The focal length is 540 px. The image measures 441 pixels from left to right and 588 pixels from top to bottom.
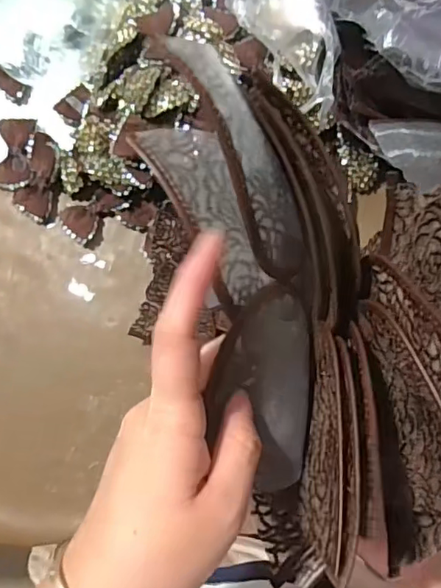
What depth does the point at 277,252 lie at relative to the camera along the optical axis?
264 millimetres

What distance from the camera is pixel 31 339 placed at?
685 millimetres

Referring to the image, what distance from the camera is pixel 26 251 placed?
690 mm

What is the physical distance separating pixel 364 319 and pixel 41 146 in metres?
0.537

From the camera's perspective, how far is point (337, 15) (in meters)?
0.519

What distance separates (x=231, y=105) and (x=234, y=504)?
0.169 metres

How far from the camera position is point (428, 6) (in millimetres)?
455

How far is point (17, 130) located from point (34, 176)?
0.230ft

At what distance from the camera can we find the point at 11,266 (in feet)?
2.254

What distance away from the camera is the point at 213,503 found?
0.217 m

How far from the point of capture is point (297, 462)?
272 mm

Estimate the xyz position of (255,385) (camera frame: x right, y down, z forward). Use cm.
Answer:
(1.8, 4.5, 26.7)

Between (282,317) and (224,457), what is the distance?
0.250 feet

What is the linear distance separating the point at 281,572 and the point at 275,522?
0.99 inches

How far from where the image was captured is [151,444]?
220mm

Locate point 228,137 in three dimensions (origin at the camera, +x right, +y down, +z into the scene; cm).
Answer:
(0.4, -6.6, 23.2)

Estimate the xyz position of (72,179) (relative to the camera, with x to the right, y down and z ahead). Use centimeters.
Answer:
(-17.4, -13.5, 67.1)
